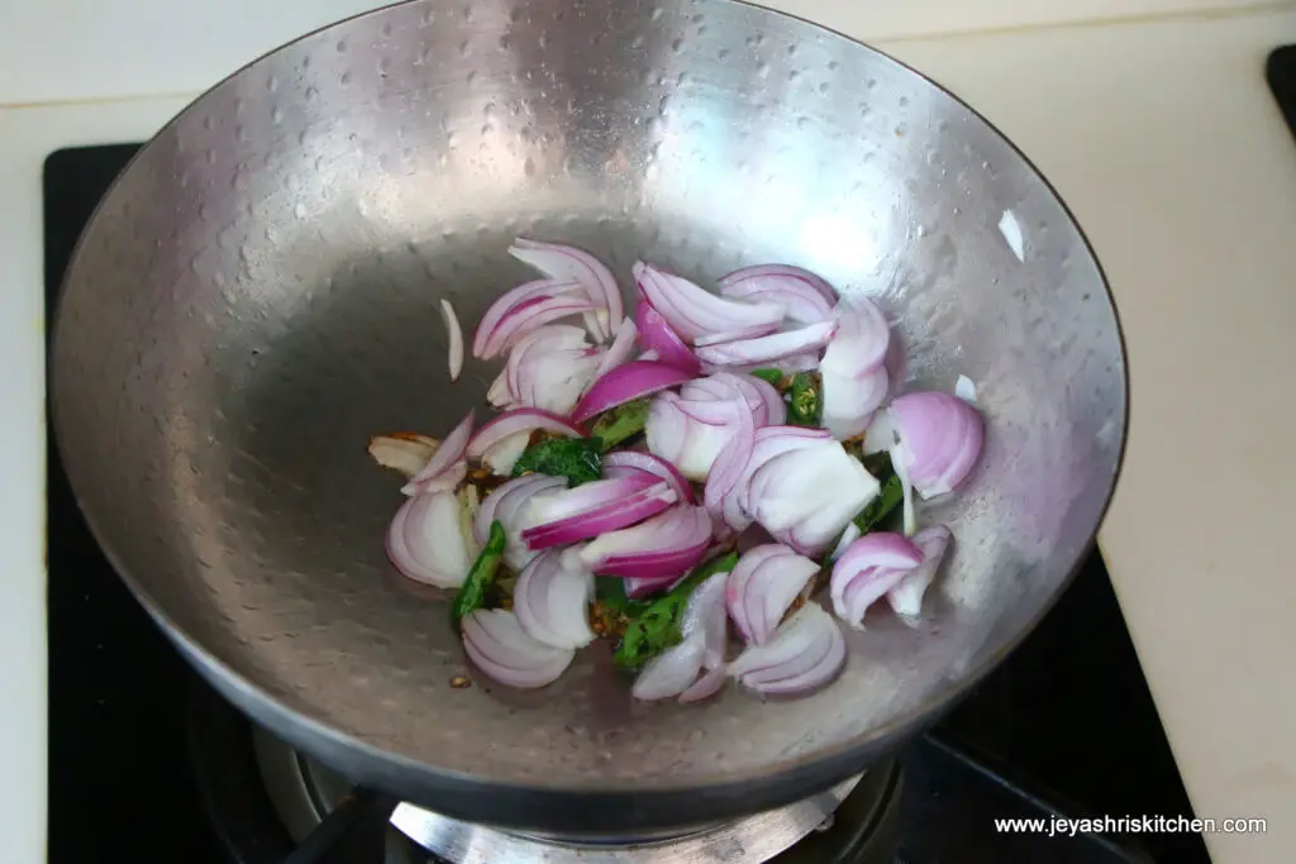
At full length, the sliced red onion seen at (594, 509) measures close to four centimetres.
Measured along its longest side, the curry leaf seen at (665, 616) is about four centimetres.
